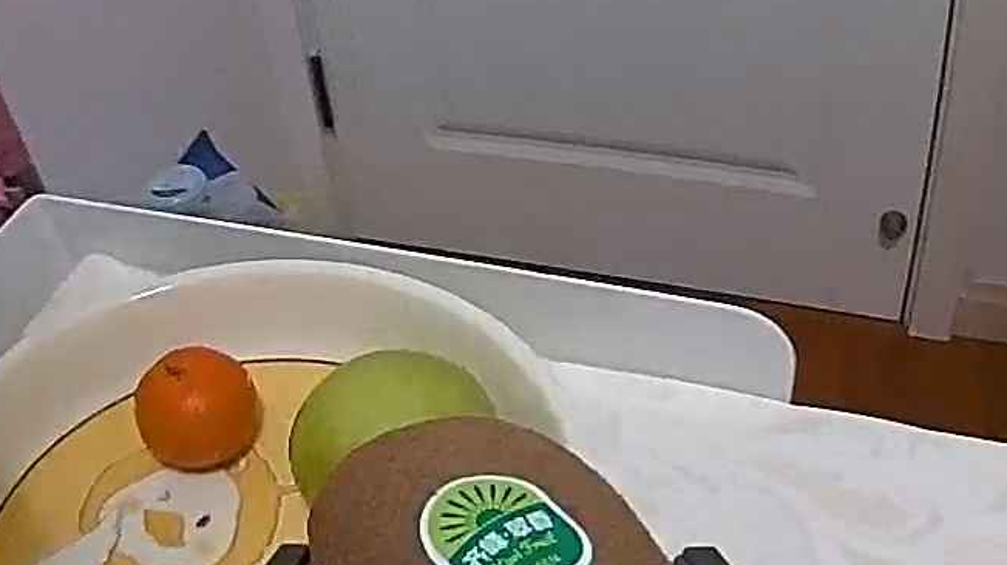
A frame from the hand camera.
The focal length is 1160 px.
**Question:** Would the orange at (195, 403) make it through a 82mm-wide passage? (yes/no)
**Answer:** Yes

